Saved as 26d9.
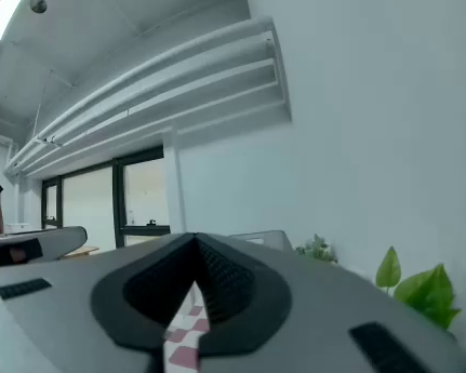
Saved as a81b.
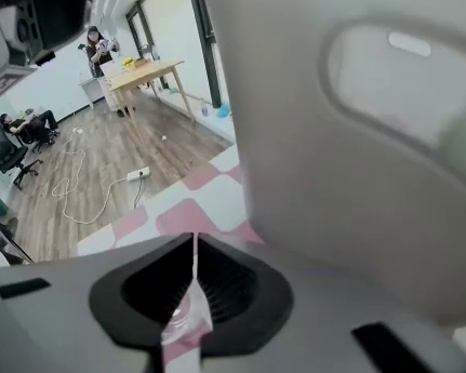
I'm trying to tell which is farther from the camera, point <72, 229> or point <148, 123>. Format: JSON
{"value": "point <148, 123>"}
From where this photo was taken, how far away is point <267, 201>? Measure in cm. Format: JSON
{"value_cm": 15.2}
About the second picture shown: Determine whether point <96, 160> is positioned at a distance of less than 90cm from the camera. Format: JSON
{"value": false}
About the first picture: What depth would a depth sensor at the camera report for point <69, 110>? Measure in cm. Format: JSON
{"value_cm": 84.6}
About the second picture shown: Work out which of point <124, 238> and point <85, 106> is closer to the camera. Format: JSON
{"value": "point <124, 238>"}
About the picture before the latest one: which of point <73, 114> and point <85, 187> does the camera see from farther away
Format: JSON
{"value": "point <85, 187>"}
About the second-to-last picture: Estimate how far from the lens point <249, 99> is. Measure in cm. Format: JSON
{"value_cm": 119.5}
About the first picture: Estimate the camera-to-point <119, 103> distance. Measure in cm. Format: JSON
{"value_cm": 98.8}
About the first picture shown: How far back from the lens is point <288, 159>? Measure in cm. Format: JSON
{"value_cm": 113.0}
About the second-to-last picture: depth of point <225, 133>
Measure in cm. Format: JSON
{"value_cm": 120.9}
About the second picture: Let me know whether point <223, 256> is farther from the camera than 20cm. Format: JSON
{"value": false}
